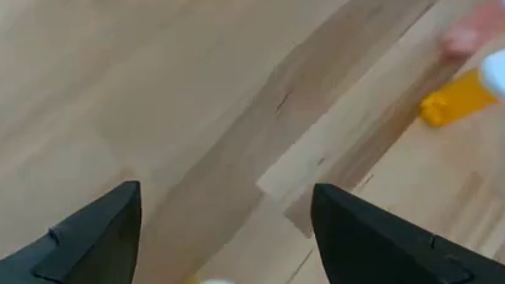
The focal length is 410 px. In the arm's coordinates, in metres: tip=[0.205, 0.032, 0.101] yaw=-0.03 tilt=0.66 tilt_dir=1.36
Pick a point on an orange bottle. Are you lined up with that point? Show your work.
Orange bottle: pixel (504, 80)
Spot straight below the gripper: (187, 231)
Gap right in the picture: about 0.156 m
Gap up in the picture: about 0.071 m
Picture right, in the arm's axes = (cos(yaw), sin(yaw)) = (cos(-0.03), sin(-0.03)) = (1.000, -0.030)
Picture up, in the arm's axes = (-sin(yaw), cos(yaw)) = (0.030, 1.000)
Move = gap right * picture right + gap up * picture up = 0.156 * (1.000, -0.030) + 0.071 * (0.030, 1.000) = (0.158, 0.066) m
Target = tip + move = (0.205, 0.032) + (0.158, 0.066) = (0.363, 0.098) m
Distance to move = sqrt(0.158^2 + 0.066^2) = 0.171 m
Lined up (within 0.02 m)? 0.171 >= 0.02, so no
